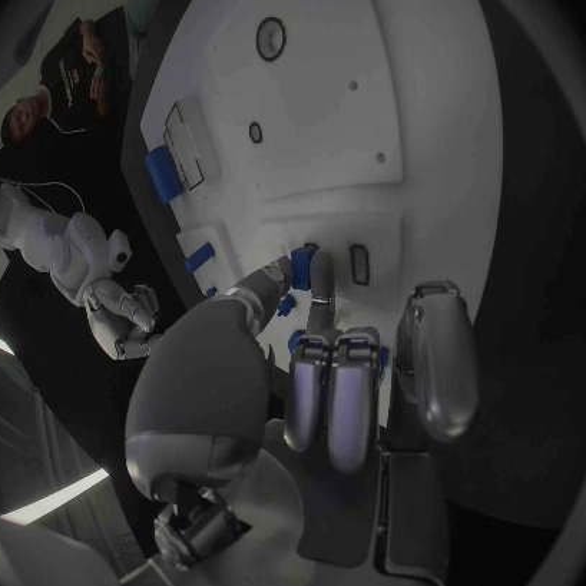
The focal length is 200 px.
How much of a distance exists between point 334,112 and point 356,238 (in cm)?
5.9

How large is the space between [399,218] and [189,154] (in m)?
0.18

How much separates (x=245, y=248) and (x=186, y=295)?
43.4 centimetres

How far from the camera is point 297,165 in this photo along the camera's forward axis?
11.4 centimetres

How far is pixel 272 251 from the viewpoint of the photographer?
0.17 metres

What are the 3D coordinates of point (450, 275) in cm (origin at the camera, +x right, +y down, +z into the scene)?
(9.3, -1.0, 9.3)

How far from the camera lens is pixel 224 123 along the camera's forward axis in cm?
13.8

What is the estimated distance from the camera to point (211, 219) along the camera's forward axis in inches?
8.92

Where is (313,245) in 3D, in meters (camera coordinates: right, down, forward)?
(0.014, -0.027, 0.139)

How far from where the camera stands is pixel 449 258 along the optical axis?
0.09 metres

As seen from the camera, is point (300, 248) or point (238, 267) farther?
point (238, 267)

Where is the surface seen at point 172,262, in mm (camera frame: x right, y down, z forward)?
(-332, -72, 474)

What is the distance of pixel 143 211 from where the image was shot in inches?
17.49

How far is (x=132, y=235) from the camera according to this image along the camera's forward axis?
19.45 inches

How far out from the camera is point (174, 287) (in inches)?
24.73

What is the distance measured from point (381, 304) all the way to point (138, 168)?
0.51 metres

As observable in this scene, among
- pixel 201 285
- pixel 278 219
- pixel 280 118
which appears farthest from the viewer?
pixel 201 285

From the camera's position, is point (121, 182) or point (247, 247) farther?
point (121, 182)

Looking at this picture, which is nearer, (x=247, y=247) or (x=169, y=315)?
(x=247, y=247)

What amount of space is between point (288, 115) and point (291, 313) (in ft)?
0.53

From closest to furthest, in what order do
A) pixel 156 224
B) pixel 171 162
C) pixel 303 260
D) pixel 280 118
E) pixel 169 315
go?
pixel 280 118 → pixel 303 260 → pixel 171 162 → pixel 156 224 → pixel 169 315

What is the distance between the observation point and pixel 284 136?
0.354 ft

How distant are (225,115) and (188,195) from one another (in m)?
0.13
